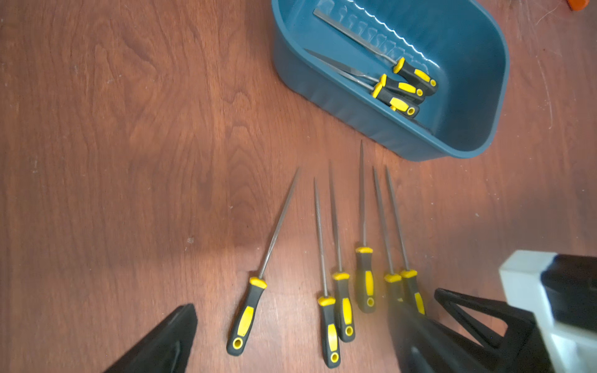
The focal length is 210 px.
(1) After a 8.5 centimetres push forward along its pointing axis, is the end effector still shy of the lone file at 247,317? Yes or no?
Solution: no
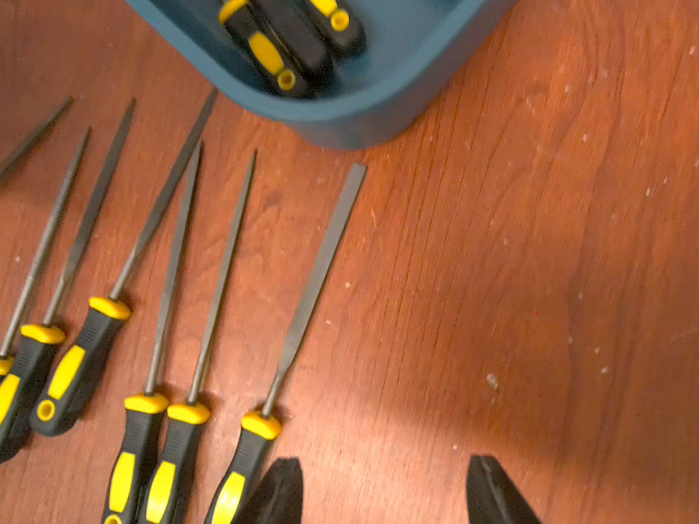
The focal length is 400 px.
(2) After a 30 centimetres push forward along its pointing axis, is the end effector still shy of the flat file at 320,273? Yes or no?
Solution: no
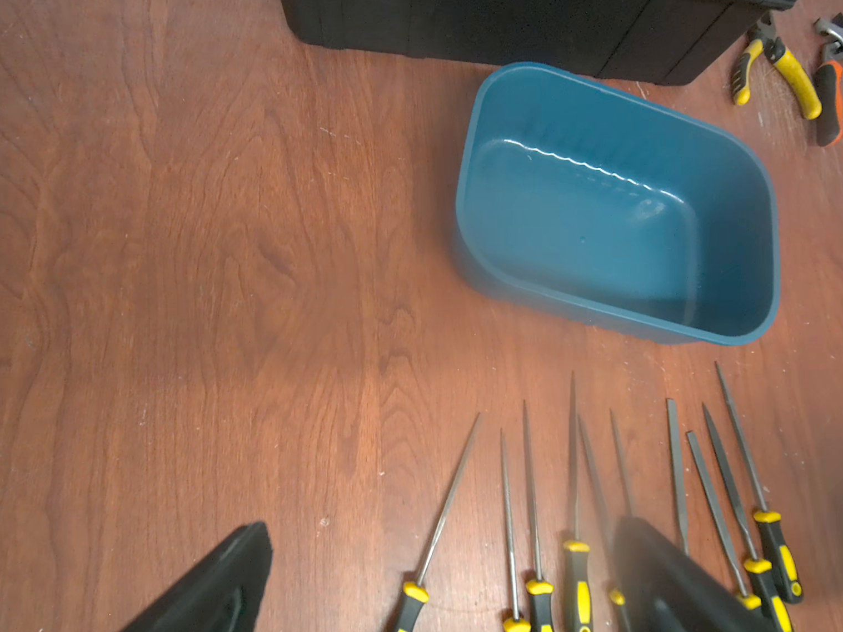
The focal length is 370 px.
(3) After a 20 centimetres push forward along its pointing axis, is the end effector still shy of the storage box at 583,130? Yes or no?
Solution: yes
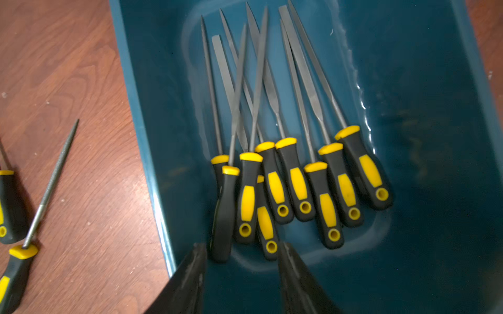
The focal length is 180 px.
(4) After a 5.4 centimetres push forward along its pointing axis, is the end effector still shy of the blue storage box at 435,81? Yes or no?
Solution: no
